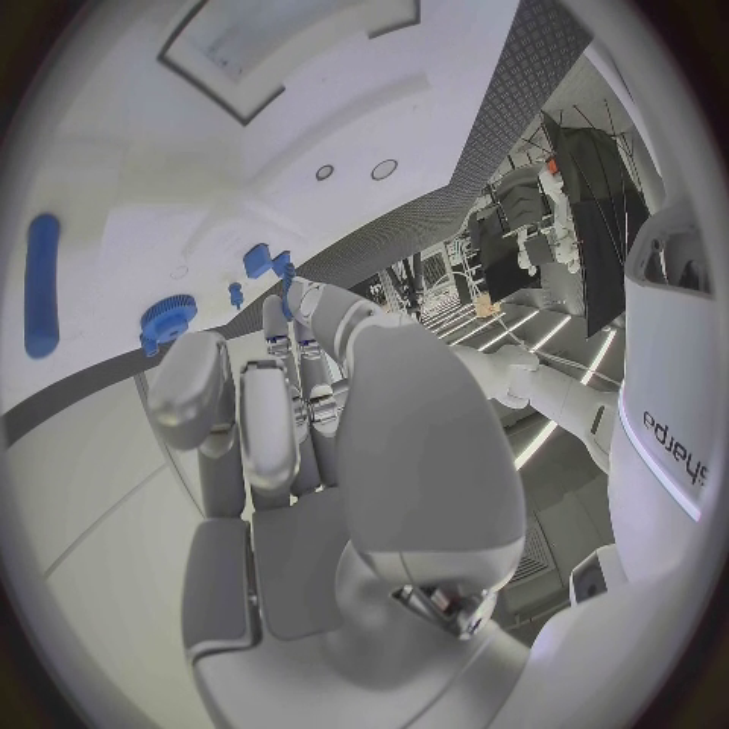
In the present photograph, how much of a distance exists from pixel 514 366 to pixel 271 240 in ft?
1.579

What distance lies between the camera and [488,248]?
2405 mm

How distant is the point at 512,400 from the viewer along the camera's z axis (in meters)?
0.393

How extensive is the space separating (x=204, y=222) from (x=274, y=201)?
48 mm

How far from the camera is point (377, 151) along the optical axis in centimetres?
11.0

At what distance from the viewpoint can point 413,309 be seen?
2.385ft

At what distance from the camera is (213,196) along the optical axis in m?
0.083

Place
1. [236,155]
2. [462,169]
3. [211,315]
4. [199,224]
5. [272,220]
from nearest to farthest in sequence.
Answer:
[236,155] → [199,224] → [272,220] → [462,169] → [211,315]

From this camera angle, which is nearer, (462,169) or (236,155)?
(236,155)

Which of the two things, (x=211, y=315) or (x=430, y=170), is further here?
(x=211, y=315)

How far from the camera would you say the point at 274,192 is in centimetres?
10.7

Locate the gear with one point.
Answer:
(164, 322)

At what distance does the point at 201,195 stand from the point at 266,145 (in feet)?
0.137

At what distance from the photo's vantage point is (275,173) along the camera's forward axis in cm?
9.4

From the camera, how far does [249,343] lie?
97.9 centimetres

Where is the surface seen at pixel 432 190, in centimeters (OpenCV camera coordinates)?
(9.2, -17.0, 20.6)

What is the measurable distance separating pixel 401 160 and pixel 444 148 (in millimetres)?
44

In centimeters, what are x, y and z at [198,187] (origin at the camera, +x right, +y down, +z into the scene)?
(-8.2, -7.3, 7.1)
